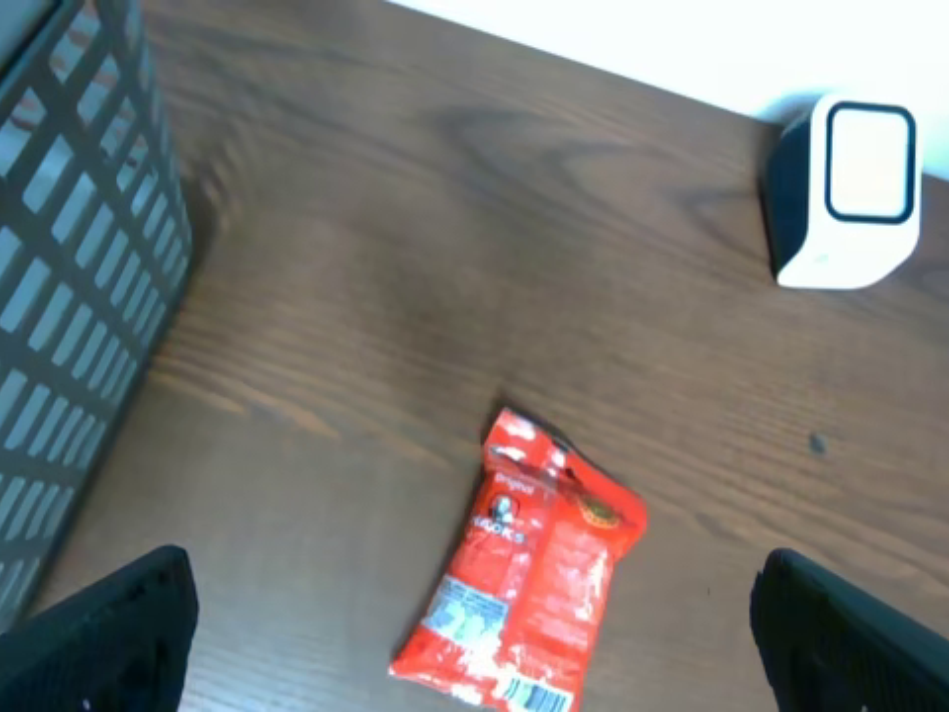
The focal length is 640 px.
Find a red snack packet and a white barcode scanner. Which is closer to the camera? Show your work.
Red snack packet: pixel (497, 649), depth ≈ 35.9 cm
White barcode scanner: pixel (845, 161), depth ≈ 44.6 cm
Comparison: 35.9 < 44.6
Closer to the camera: red snack packet
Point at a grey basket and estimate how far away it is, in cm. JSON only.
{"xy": [14, 236], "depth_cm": 20.1}
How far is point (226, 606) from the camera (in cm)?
37.3
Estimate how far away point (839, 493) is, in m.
0.455
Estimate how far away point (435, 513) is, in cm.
40.7
